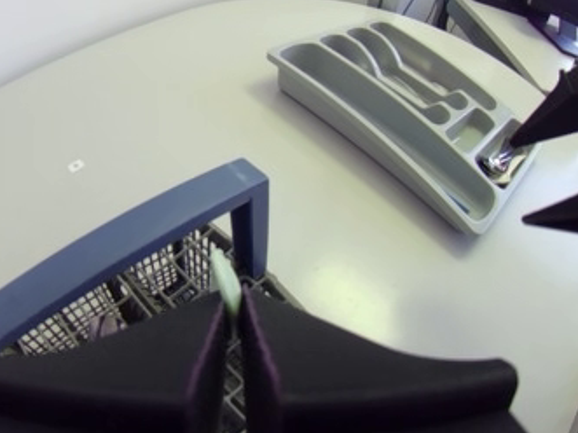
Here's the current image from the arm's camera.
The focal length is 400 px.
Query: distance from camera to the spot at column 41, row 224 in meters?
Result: Roughly 0.354 m from the viewpoint.
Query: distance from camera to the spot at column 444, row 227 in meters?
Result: Roughly 0.436 m from the viewpoint.
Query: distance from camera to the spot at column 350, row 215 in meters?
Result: Roughly 0.425 m from the viewpoint.
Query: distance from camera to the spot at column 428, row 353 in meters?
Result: Roughly 0.340 m from the viewpoint.
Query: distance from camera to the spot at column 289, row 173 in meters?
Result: Roughly 0.449 m from the viewpoint.
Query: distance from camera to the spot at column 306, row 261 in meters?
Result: Roughly 0.382 m from the viewpoint.
